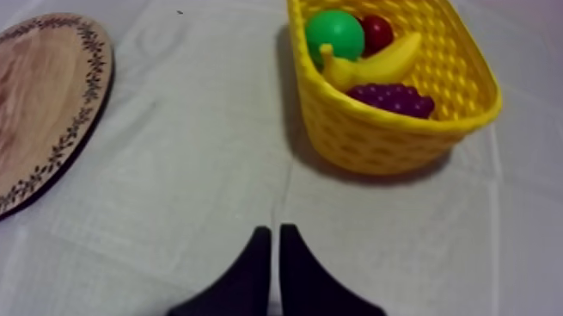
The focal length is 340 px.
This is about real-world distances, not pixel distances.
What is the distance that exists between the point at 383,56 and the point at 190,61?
0.209 metres

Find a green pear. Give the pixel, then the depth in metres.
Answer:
(335,34), 0.306 metres

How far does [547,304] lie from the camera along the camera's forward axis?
0.251m

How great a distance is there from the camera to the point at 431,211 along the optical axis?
291mm

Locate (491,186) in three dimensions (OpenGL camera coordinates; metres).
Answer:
(0.230, -0.031, -0.314)

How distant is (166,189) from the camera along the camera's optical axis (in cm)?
27.3

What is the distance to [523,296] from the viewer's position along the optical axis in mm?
254

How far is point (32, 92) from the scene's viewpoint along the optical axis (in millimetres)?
305

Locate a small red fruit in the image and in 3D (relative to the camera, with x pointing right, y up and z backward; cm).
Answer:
(377, 33), at (10.8, 14.2, -34.9)

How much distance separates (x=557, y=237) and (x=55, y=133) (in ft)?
1.871

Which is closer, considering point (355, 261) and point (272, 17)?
point (355, 261)

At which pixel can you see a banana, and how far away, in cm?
(377, 65), 32.8 cm

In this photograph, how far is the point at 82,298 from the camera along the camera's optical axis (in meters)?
0.217

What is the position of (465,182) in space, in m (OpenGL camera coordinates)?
(0.192, -0.026, -0.311)

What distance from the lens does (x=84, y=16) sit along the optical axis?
36.0cm

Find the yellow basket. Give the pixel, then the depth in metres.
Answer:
(394, 139), 0.229 metres

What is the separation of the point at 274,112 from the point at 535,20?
2.065 ft

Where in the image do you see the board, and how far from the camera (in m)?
(38, 109), 0.293 m

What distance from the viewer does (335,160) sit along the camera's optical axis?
0.285m

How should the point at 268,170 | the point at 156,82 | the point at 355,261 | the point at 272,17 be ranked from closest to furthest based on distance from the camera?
the point at 355,261
the point at 268,170
the point at 156,82
the point at 272,17

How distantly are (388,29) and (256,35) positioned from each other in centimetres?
15.5
